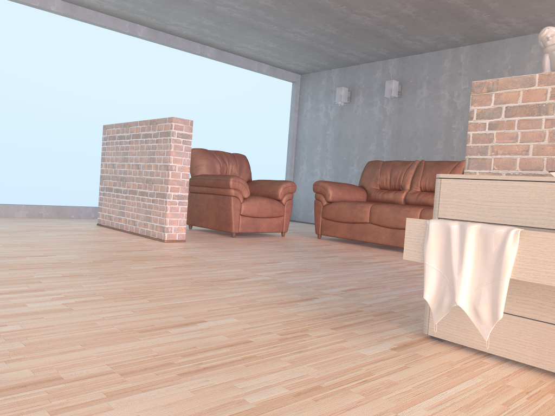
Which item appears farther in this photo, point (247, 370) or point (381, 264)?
point (381, 264)

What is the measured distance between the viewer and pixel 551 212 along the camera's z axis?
148cm

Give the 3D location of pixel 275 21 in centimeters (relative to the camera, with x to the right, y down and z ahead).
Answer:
(-3, -218, 560)

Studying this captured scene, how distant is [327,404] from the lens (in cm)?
116

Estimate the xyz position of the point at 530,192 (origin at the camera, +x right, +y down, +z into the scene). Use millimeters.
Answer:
(801, -49, 1523)

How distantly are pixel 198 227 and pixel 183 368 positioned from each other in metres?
4.39

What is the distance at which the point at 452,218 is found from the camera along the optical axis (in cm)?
171

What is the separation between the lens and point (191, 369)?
52.0 inches

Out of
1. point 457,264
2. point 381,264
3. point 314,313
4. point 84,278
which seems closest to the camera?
point 457,264

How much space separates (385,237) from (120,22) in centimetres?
412

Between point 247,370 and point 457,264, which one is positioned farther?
point 457,264

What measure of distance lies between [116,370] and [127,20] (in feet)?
18.5

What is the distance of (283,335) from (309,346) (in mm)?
134

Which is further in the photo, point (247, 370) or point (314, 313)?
point (314, 313)

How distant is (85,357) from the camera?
136 centimetres

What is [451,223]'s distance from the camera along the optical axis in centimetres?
148

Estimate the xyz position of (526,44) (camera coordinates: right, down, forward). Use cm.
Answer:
(283, -185, 546)

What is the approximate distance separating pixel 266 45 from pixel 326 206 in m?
2.66

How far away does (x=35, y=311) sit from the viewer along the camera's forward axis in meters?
1.76

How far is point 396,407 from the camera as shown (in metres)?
1.18

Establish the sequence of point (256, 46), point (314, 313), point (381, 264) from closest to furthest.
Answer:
point (314, 313) → point (381, 264) → point (256, 46)

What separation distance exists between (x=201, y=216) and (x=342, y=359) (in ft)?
12.6

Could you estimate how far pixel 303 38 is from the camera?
6.16m
